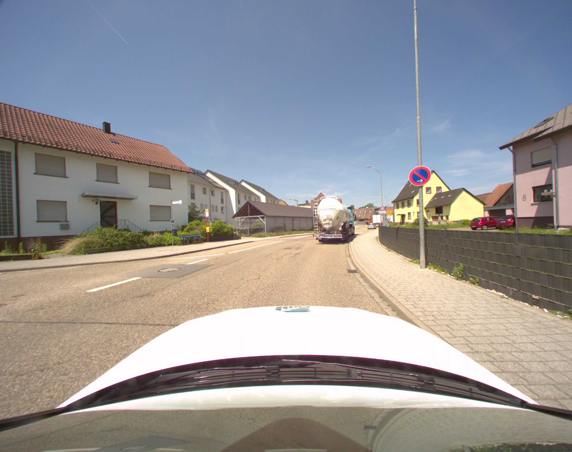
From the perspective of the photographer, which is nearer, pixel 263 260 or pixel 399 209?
pixel 263 260

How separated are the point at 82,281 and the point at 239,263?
468 centimetres

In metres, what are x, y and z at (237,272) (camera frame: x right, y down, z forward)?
(-1.73, 1.55, 7.01)

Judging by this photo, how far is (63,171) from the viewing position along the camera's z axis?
13632 mm

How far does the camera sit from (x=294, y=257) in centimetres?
1053

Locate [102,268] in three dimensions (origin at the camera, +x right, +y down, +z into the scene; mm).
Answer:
(-7137, 1634, 8145)

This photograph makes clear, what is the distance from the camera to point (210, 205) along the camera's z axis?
36.3 meters

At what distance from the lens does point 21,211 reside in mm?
12094

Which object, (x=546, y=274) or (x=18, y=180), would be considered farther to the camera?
(x=18, y=180)

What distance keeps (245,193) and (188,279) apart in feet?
130

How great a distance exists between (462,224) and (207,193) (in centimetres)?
3901

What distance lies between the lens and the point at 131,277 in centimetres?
653

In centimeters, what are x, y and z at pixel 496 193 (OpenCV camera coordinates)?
(5637, -829, 5836)

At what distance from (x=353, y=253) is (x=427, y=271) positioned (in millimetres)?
4725

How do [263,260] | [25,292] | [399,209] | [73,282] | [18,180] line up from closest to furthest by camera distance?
[25,292] < [73,282] < [263,260] < [18,180] < [399,209]

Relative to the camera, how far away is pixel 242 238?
2348 cm

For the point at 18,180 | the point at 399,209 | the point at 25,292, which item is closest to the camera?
the point at 25,292

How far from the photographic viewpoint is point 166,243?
50.0ft

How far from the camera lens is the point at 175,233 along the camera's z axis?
50.1 ft

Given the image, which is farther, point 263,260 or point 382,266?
point 263,260

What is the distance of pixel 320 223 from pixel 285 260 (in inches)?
329

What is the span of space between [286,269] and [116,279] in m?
5.09

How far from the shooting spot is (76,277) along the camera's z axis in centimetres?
664
